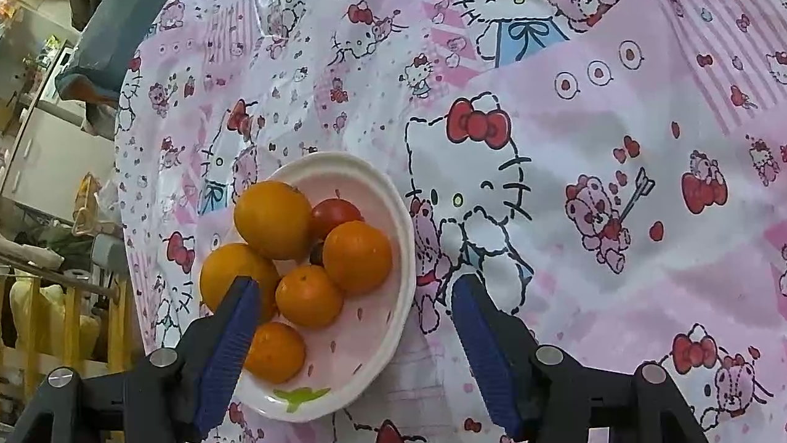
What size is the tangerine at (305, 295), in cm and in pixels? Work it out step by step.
Actual size ≈ 4.3 cm
Edge pixels: (288, 273), (328, 324)
Size in the image = √((328 − 288)² + (324 − 273)²) = 65 px
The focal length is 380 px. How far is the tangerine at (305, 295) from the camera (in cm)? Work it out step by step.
Depth = focal length × actual size / size in the image = 380 × 4.3 / 65 = 25.1 cm
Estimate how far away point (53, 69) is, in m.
2.06
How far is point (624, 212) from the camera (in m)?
0.16
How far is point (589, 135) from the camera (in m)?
0.17
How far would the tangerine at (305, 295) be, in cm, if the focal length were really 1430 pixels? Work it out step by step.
Depth = focal length × actual size / size in the image = 1430 × 4.3 / 65 = 94.6 cm
